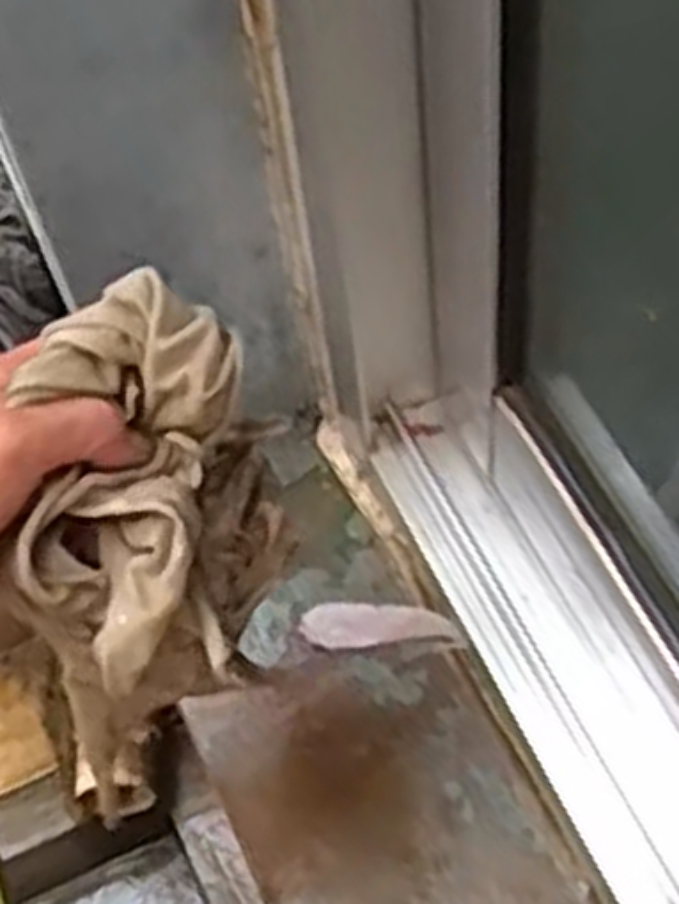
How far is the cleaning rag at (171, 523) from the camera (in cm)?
48.1
